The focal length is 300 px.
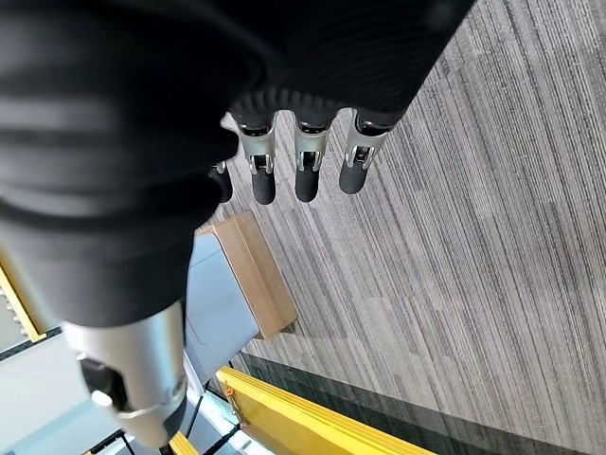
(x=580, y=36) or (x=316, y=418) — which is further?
(x=316, y=418)

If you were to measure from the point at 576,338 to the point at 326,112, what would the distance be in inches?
23.71

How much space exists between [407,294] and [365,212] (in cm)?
20.3

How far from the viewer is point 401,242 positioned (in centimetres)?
61.1

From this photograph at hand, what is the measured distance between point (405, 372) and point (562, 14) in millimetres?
749

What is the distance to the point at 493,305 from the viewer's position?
534 mm

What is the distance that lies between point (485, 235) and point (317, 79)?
1.736 feet

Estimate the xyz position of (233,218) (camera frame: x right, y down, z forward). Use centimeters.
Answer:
(-16.8, -7.2, 91.0)

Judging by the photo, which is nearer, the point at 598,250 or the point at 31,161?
the point at 31,161

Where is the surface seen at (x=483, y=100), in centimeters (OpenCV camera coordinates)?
(26.9, -19.6, 41.4)

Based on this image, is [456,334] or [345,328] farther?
[345,328]

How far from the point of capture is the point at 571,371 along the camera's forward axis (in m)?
0.483

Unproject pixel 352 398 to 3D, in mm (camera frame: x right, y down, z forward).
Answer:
(219, 532, 1024)

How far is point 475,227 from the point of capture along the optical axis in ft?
1.634

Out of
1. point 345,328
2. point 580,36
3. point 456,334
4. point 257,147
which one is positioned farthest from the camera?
point 345,328

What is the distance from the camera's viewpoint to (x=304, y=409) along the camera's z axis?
3.292 ft

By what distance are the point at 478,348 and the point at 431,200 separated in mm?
315

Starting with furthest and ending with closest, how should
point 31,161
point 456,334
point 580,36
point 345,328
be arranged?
point 345,328, point 456,334, point 580,36, point 31,161

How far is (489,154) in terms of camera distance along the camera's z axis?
43.8cm

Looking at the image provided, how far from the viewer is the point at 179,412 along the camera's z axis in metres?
0.080

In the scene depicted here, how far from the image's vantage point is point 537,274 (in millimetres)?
466

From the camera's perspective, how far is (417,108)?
47.5cm

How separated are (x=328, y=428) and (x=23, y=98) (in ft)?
3.370
